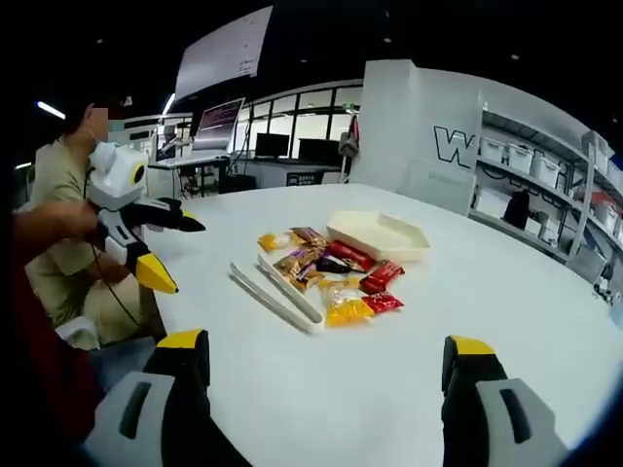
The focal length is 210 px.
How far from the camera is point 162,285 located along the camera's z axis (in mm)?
132

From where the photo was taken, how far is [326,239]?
0.382m

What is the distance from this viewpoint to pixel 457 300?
0.833ft

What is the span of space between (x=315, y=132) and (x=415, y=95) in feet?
6.974

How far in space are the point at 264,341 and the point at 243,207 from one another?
0.438m

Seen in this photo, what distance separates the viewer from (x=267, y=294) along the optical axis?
21.8 centimetres

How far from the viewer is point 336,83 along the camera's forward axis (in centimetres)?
288.1

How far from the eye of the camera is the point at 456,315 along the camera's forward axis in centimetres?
22.2

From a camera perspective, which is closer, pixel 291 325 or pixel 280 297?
pixel 291 325

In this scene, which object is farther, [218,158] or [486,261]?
[218,158]

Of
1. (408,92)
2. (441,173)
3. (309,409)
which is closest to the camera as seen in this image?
(309,409)

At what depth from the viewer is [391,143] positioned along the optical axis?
91.89 inches

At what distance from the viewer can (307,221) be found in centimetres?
47.6

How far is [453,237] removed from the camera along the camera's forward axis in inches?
20.74

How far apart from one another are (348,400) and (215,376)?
108 millimetres

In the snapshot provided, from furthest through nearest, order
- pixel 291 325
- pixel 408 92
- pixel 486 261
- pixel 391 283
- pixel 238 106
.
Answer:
pixel 408 92, pixel 238 106, pixel 486 261, pixel 391 283, pixel 291 325

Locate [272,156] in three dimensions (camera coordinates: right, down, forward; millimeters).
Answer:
(-746, -1286, 2749)

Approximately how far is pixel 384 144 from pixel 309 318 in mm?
2703

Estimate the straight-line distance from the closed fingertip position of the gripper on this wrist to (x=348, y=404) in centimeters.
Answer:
6.8

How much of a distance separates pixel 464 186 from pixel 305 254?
1.096m

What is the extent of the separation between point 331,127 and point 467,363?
398.1cm

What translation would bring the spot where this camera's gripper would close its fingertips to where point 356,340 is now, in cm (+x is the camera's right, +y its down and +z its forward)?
(2.2, 3.9, 5.7)

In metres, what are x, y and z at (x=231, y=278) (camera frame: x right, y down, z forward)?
(-0.119, 0.045, 0.245)

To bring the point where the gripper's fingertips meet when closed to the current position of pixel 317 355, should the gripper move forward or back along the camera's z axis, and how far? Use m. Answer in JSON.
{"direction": "forward", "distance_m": 0.036}

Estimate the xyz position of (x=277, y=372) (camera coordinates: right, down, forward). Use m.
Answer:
(-0.037, 0.105, 0.142)

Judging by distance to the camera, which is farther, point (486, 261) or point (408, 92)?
point (408, 92)

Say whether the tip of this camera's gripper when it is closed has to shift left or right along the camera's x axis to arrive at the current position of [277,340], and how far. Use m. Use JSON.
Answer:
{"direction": "left", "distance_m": 0.053}
